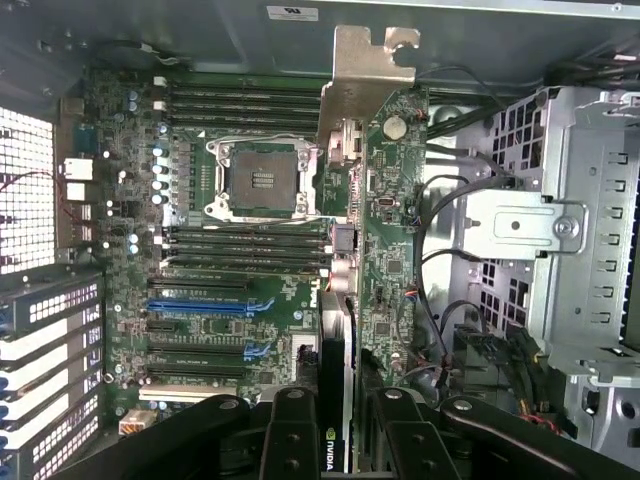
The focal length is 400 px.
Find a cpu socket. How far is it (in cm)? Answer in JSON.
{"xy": [263, 185], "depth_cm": 34.9}
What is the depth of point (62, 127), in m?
0.317
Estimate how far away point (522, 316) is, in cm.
29.4
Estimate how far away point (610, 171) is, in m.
0.273
